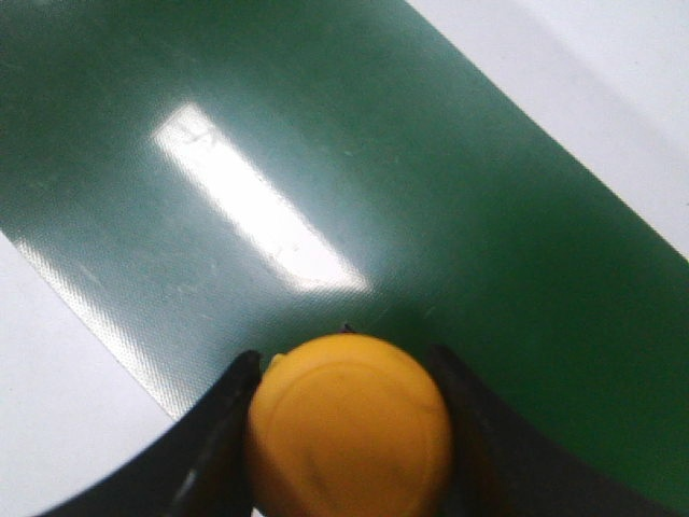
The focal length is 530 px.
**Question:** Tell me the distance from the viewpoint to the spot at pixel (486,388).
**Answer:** Roughly 3.7 in

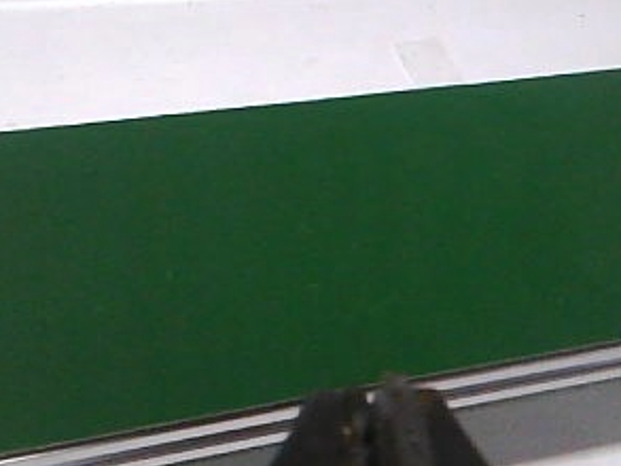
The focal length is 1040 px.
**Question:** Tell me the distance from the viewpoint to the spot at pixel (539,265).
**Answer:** Roughly 15.2 in

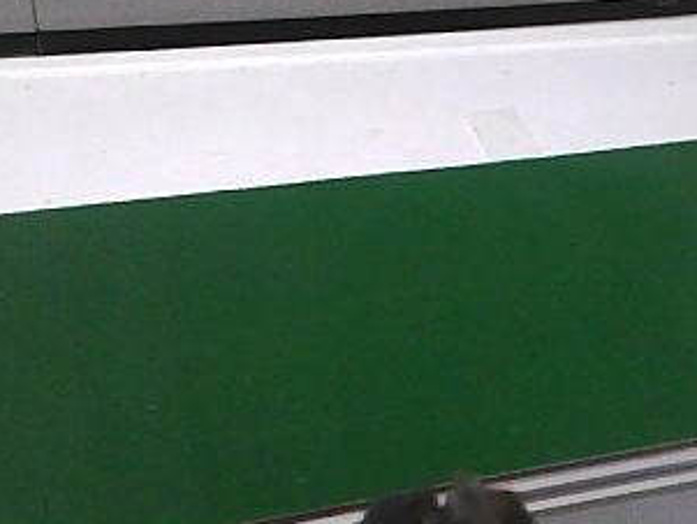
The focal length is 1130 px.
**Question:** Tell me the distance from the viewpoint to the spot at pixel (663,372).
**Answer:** Roughly 15.0 in

